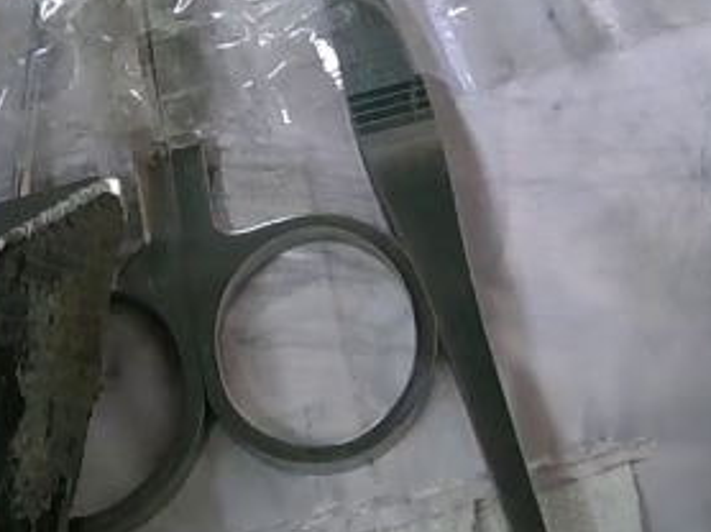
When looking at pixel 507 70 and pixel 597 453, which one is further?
pixel 507 70

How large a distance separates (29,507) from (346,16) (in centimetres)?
6.7

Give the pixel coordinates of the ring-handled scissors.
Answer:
(262, 331)

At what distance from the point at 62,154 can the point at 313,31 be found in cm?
3.3

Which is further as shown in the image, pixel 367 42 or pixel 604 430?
pixel 367 42

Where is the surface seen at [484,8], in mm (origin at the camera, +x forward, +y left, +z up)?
(118, -16, 31)

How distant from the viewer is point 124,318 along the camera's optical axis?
0.338ft

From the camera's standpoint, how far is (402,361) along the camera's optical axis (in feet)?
0.33

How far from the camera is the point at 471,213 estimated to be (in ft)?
0.34

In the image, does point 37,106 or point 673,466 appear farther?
point 37,106

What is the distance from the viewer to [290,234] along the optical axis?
0.11 meters

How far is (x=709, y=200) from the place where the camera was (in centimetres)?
10.3

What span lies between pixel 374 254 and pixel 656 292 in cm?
2.8

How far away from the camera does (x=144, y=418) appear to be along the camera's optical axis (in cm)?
9.8

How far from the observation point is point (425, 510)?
0.09 m

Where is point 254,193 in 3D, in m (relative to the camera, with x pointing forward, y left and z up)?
(0.110, 0.011, 0.008)

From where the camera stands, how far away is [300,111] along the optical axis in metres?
0.11

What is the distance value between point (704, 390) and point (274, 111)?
54mm
